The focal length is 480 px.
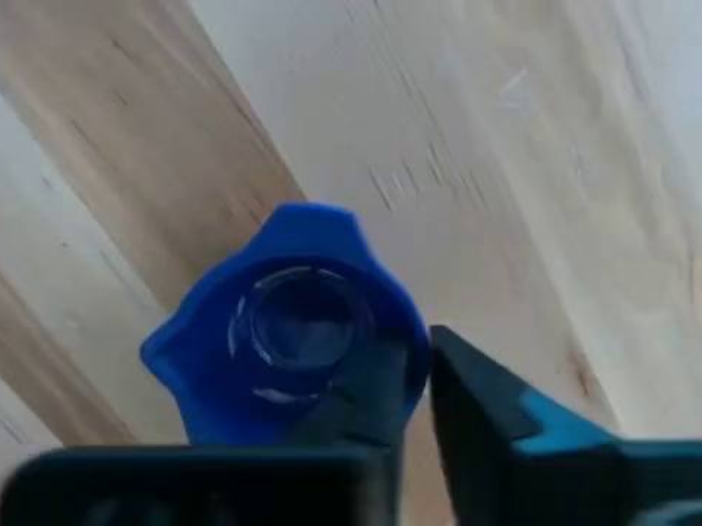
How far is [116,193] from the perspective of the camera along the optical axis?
11.1cm

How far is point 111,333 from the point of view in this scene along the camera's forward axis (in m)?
0.119

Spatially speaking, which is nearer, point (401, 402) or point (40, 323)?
point (401, 402)

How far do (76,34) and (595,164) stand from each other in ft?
0.398

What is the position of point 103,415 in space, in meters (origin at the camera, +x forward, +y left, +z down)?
(0.125, 0.064, 0.040)

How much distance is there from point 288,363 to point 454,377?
0.051 m

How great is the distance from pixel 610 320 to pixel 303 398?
85mm

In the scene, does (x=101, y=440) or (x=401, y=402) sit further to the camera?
(x=101, y=440)

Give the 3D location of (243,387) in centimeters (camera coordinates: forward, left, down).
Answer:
(11.3, 2.5, 3.0)

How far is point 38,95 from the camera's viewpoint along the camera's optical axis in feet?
0.342

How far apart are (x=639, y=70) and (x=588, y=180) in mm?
28

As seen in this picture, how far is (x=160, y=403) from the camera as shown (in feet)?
0.411

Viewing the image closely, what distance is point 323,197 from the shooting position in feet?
0.372

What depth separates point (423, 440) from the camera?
134 millimetres

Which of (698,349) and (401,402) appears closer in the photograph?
(401,402)

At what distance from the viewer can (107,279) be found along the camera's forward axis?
4.56 inches

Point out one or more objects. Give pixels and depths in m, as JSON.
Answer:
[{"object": "blue measuring cup", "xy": [282, 339], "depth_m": 0.118}]

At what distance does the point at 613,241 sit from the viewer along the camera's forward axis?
0.394ft
